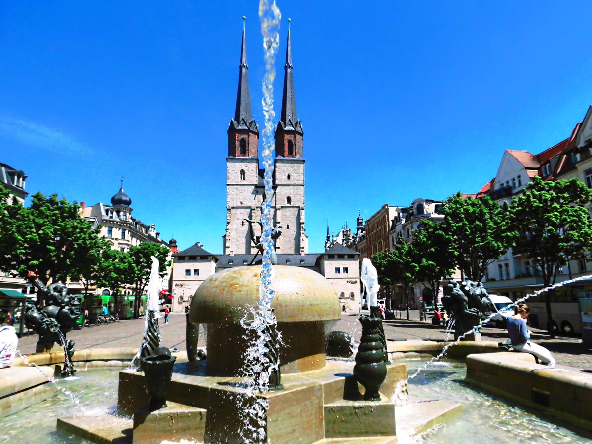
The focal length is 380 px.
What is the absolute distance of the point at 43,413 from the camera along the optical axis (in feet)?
20.2

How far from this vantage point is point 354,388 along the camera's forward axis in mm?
5117

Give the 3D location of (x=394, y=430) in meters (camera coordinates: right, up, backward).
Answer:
(1.20, -2.54, -4.59)

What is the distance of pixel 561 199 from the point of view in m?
20.2

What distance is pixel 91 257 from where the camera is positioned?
28.0 metres

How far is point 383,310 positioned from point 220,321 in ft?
97.9

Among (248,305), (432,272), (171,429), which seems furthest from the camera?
(432,272)

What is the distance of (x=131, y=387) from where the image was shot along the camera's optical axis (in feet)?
17.7

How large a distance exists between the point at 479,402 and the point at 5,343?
27.7 feet

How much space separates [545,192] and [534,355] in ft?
49.8

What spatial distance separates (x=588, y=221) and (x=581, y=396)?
59.7ft

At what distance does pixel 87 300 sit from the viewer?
3634 cm

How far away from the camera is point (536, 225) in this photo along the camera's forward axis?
64.5 ft

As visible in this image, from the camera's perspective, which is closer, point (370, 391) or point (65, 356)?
point (370, 391)

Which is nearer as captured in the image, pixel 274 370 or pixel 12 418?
pixel 274 370

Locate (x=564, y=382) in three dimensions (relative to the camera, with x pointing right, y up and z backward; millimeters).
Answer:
(3820, -2288, -5379)

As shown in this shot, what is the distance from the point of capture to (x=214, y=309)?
18.1 feet

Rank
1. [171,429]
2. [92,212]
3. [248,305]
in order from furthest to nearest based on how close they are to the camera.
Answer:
[92,212]
[248,305]
[171,429]

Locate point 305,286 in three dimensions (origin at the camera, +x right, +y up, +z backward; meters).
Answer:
(0.14, -0.99, -5.76)

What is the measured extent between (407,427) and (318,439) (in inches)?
48.3

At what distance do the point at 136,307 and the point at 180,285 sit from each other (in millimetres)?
28713

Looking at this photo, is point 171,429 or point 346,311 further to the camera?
point 346,311

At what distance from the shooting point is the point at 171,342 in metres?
17.5
